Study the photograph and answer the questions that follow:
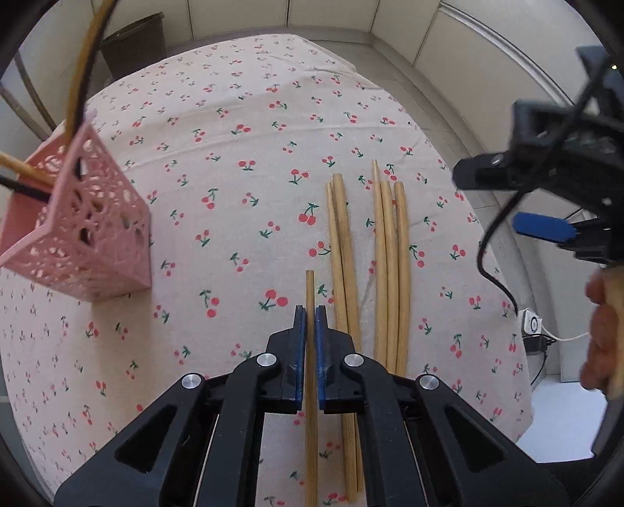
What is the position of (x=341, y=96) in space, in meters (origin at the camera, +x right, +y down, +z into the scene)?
(0.034, -0.180, 0.229)

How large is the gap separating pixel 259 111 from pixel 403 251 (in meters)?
0.182

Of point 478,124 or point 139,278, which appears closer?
point 139,278

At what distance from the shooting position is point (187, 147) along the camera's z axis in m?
0.181

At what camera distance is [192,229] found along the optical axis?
0.517 feet

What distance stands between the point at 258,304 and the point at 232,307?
0.67 inches

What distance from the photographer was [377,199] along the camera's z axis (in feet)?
0.586

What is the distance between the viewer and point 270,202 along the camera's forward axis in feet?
0.558

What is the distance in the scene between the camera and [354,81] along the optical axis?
9.56 inches

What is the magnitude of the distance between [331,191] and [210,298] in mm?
115

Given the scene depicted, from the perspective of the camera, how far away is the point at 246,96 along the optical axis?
0.658 feet

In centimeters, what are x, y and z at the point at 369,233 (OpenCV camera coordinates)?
(4.1, -1.5, 17.1)

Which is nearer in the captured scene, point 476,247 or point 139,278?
point 139,278

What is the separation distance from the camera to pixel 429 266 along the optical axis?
16.8 centimetres

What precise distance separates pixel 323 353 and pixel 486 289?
0.170m

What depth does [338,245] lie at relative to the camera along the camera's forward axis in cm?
16.1

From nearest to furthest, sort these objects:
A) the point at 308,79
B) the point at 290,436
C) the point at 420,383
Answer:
the point at 420,383 → the point at 290,436 → the point at 308,79
